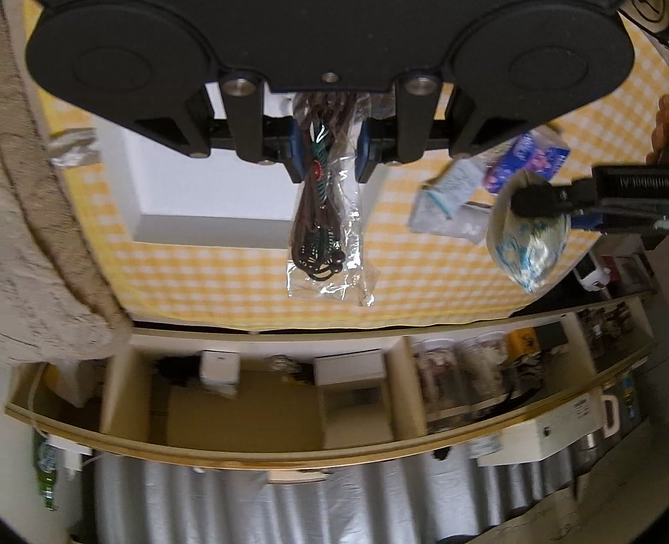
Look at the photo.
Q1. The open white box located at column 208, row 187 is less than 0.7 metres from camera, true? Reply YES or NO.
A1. YES

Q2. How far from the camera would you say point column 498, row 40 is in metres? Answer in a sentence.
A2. Its depth is about 0.037 metres.

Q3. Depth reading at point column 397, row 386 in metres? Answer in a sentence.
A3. It's 0.695 metres away.

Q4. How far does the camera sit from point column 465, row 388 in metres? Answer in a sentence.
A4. I'd estimate 0.745 metres.

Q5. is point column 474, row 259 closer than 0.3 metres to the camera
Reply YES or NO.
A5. NO

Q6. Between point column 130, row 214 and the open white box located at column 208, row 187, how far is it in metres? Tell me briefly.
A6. Approximately 0.114 metres.

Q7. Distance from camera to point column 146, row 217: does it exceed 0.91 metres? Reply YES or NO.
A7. NO

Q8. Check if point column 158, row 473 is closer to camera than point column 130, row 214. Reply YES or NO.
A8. NO

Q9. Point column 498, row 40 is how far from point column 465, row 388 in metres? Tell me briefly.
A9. approx 0.892 metres

